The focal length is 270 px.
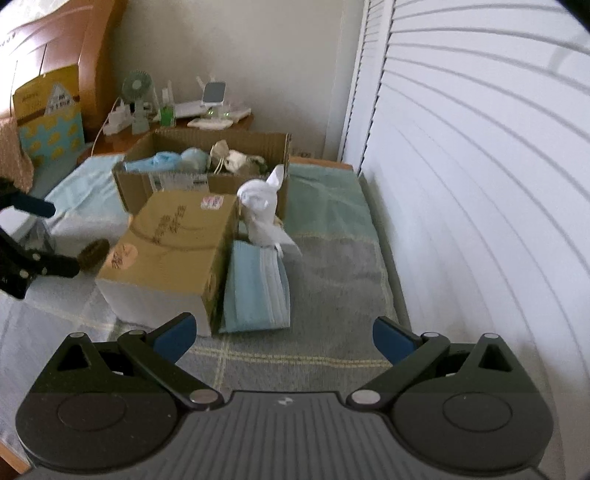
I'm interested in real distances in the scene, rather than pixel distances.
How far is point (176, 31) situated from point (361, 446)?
1.119 meters

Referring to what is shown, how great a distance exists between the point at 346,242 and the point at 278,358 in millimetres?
159

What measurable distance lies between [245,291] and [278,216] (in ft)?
0.435

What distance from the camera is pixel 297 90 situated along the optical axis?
845 millimetres

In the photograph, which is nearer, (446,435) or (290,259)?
(446,435)

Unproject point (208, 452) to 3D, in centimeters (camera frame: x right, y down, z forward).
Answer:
(-1.3, 3.4, 3.7)

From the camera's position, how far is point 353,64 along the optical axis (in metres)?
0.740

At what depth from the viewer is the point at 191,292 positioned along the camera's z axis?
182 millimetres

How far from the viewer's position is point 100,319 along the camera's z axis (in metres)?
0.215

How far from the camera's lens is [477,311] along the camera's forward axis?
0.501 ft

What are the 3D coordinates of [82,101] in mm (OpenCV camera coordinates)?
(-695, -522, 639)

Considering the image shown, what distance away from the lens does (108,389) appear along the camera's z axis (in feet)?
0.163

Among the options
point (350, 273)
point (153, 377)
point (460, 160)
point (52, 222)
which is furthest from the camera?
point (52, 222)

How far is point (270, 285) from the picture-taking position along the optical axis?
0.221 meters

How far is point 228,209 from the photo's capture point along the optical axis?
253 mm

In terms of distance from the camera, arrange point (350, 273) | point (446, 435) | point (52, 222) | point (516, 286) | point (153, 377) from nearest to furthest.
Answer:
point (446, 435)
point (153, 377)
point (516, 286)
point (350, 273)
point (52, 222)

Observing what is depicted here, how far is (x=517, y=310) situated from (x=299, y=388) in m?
0.162

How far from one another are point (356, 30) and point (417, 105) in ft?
2.244

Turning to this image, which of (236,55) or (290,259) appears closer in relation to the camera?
(290,259)

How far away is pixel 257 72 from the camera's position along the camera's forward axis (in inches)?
31.70

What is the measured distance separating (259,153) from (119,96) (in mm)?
870

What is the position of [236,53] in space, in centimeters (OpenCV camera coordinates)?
(-16.7, -68.9, 75.6)

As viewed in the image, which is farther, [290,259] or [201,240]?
[290,259]
